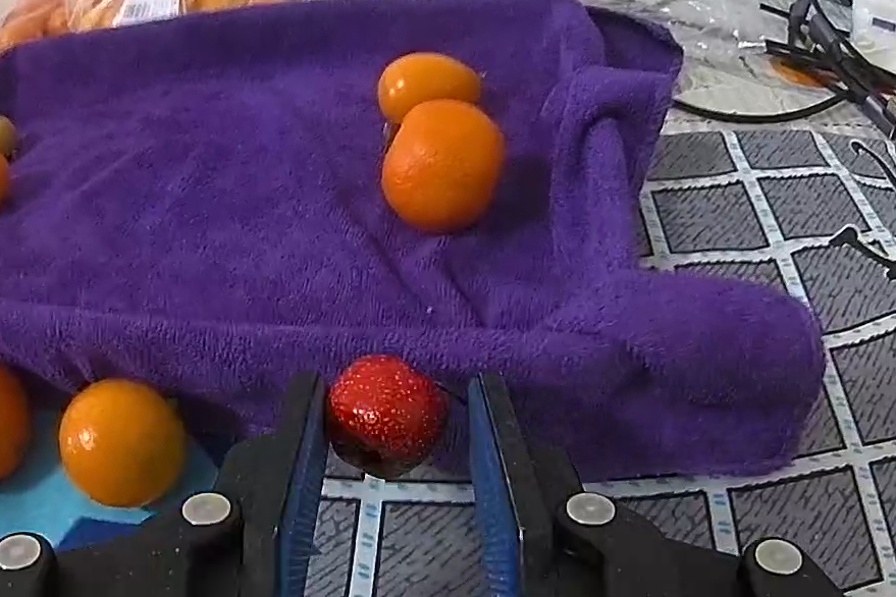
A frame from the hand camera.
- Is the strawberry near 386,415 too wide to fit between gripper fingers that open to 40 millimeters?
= No
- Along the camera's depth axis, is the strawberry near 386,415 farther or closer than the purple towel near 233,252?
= closer
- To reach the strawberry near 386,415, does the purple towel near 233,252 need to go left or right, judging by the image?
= right
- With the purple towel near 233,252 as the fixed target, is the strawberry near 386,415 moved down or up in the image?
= up
